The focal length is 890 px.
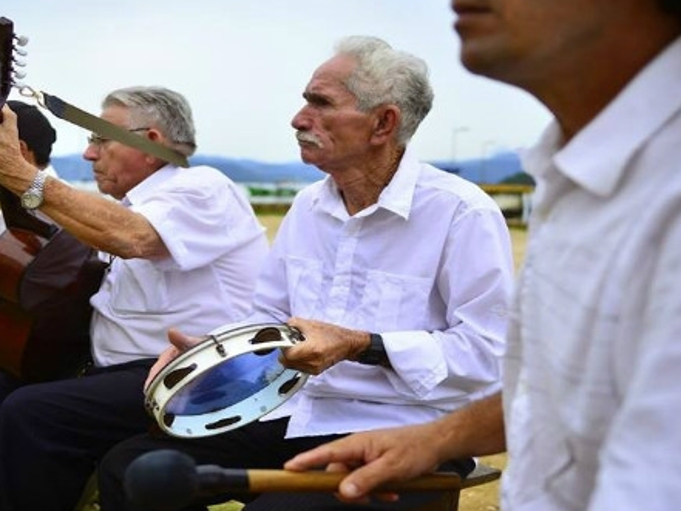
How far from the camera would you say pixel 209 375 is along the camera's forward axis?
264 centimetres

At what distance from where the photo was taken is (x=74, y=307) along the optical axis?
3.69 m

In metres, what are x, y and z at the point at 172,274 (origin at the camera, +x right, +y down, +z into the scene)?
(-0.69, 0.08, 3.60)

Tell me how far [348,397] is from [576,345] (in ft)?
5.53

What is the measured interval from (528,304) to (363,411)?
1.51 metres

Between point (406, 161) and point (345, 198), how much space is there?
251 mm

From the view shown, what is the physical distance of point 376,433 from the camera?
1.94 metres

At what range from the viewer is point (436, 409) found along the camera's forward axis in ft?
9.27

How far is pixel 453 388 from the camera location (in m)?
2.78

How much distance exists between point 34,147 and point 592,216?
3.74 metres

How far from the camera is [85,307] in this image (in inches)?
147

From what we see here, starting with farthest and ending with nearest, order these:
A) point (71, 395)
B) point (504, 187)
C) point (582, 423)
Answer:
1. point (504, 187)
2. point (71, 395)
3. point (582, 423)

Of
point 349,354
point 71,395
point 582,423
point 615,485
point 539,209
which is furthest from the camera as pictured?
point 71,395

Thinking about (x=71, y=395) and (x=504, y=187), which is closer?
(x=71, y=395)

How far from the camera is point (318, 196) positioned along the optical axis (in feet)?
10.5

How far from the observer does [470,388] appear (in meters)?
2.80

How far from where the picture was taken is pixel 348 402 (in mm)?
2863

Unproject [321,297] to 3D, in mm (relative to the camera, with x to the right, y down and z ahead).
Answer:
(-65, 143, 3050)

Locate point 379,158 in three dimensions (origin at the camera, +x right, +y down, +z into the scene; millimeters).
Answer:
(131, -335, 3089)

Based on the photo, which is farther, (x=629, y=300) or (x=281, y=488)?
(x=281, y=488)

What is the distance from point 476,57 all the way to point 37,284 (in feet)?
8.80

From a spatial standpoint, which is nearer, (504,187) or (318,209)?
(318,209)

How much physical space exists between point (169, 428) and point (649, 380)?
1824mm
